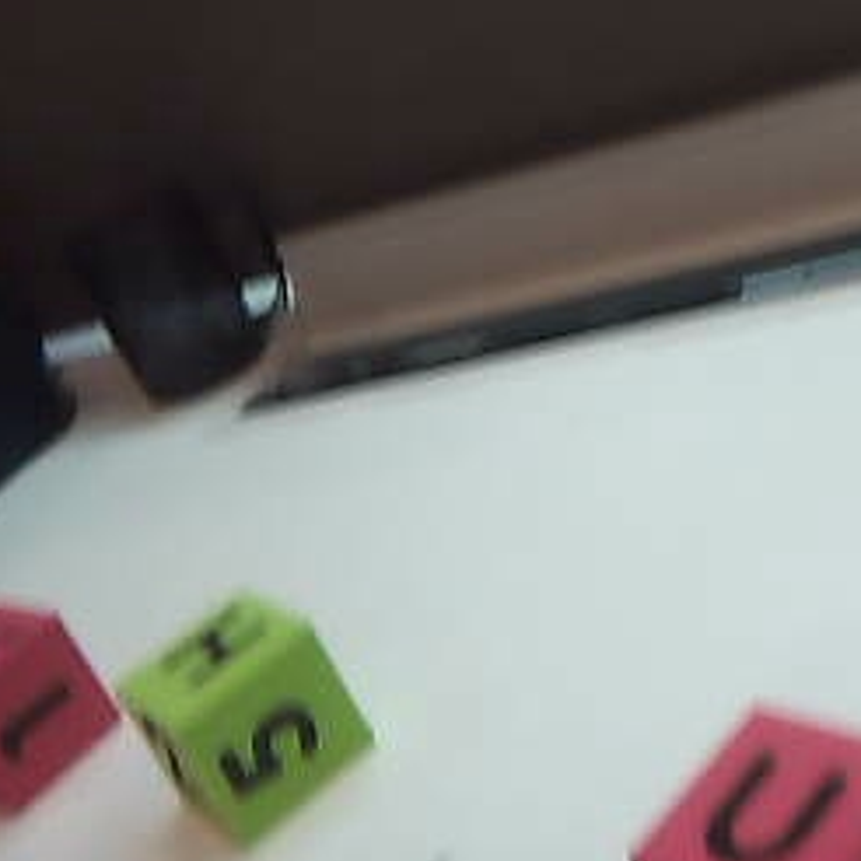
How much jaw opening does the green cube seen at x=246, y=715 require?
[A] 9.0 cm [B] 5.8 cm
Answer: B
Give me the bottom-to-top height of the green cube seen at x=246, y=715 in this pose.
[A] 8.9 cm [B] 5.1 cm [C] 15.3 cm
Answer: B
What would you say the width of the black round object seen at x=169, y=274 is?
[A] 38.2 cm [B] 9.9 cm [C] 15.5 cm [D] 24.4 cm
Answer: B
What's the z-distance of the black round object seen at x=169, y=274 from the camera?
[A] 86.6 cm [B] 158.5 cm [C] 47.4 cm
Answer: A
